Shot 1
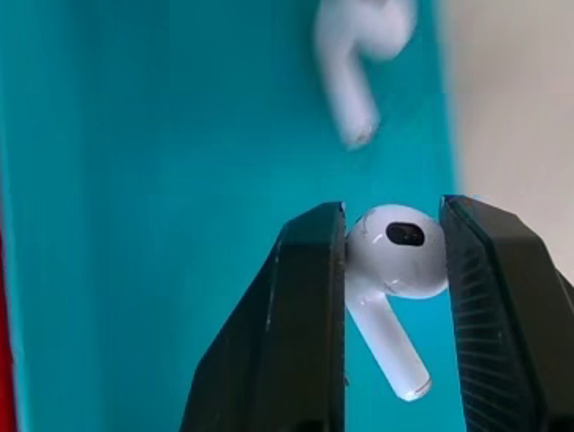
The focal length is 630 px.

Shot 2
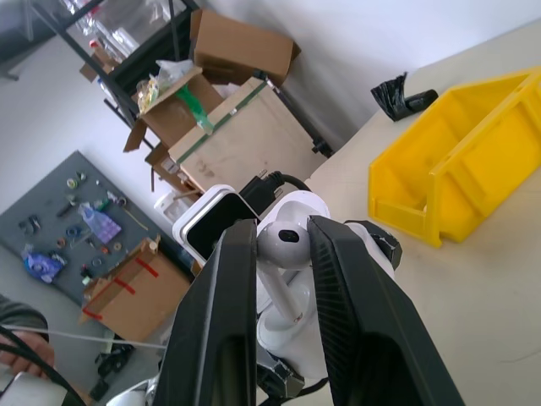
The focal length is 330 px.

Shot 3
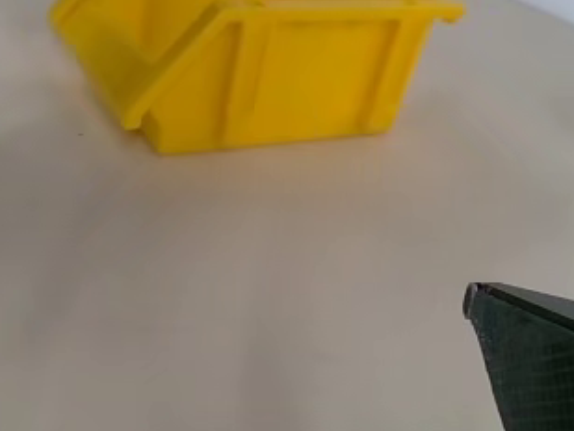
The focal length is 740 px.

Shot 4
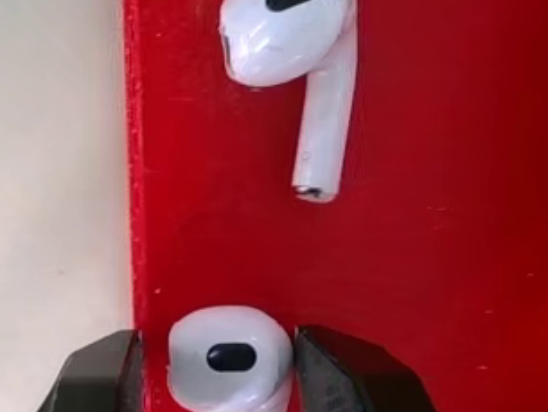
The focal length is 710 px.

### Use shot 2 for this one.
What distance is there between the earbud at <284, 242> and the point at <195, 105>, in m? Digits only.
0.959

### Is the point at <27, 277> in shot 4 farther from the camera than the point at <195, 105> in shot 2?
no

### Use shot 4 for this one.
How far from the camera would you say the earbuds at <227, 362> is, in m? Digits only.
0.095

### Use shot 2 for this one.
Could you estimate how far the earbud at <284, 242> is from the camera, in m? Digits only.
0.097

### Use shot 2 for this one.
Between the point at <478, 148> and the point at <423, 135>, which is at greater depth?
point at <423, 135>

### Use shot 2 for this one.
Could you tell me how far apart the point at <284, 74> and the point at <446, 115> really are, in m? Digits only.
0.732

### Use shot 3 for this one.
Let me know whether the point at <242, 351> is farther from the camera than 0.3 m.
no

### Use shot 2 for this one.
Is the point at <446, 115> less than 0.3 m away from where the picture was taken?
no

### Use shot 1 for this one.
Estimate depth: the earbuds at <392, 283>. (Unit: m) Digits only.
0.095

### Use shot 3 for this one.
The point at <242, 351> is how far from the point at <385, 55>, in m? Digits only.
0.189

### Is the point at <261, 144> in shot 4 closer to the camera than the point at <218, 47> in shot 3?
yes

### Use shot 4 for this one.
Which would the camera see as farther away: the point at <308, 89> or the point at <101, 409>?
point at <308, 89>

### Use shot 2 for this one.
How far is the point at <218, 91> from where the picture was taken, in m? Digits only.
1.107

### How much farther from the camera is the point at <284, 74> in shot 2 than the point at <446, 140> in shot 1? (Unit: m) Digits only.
0.891

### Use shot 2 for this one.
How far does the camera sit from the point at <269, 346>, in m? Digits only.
0.121

